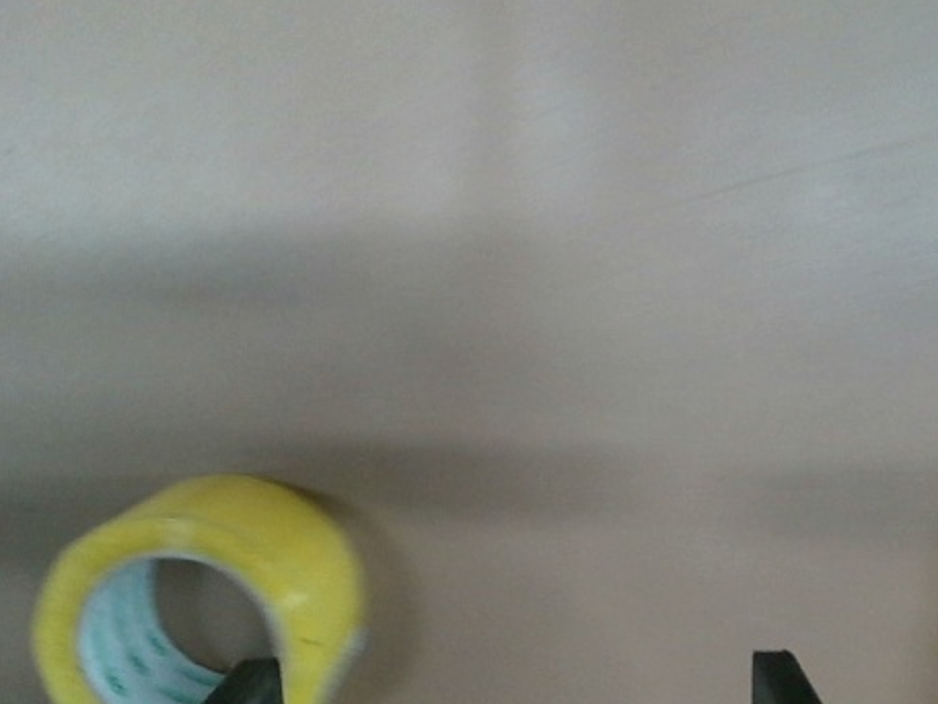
Which way and how far, horizontally and vertically, to line the fingers up with the tape?
1) 6 inches to the left, 3 inches down
2) 6 inches to the right, 3 inches up
3) 6 inches to the right, 3 inches down
4) 6 inches to the left, 3 inches up
1

Is the tape still farther away than 10 inches along the line the tool tip is pointing?
1) No
2) Yes
1

